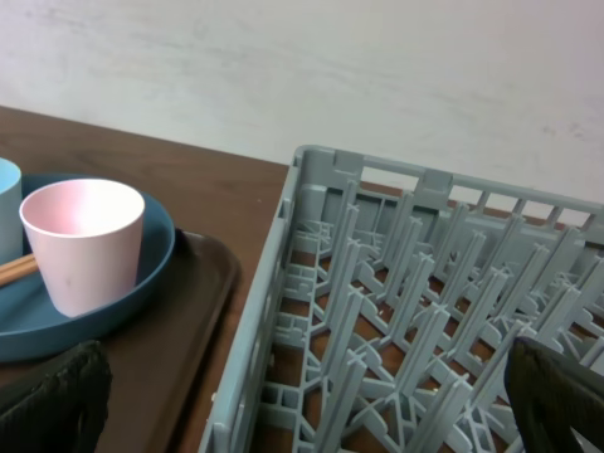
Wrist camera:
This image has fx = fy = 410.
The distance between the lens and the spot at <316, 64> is 21.1 inches.
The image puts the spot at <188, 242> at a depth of 15.5 inches.
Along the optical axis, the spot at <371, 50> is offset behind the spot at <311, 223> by 4.5 inches.
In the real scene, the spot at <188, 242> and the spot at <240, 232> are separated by 2.4 inches, point to point.
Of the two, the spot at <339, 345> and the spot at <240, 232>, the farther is the spot at <240, 232>.
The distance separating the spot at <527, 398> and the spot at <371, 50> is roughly 20.0 inches.
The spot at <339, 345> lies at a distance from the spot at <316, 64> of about 15.8 inches.
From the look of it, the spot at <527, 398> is 3.4 inches from the camera.
